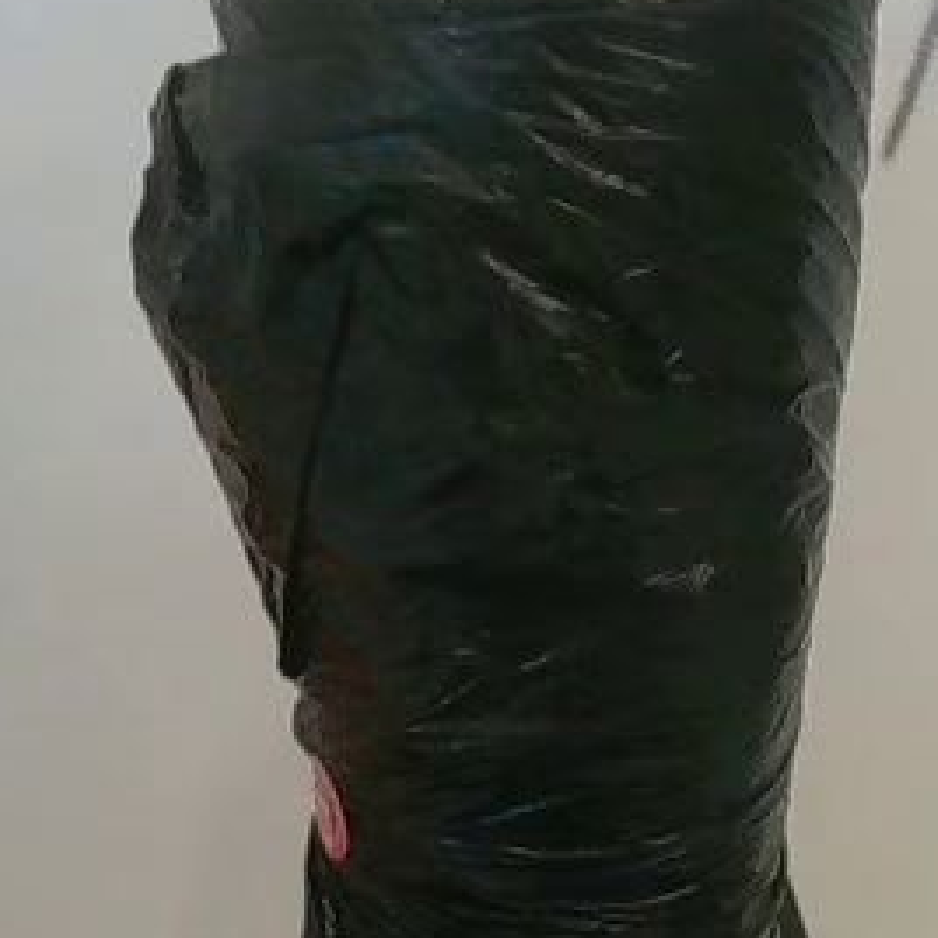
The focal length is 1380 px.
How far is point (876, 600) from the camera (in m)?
0.249
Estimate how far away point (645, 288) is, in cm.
9.5
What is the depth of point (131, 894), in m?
0.299
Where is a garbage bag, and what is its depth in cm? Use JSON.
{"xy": [502, 232], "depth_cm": 9.2}
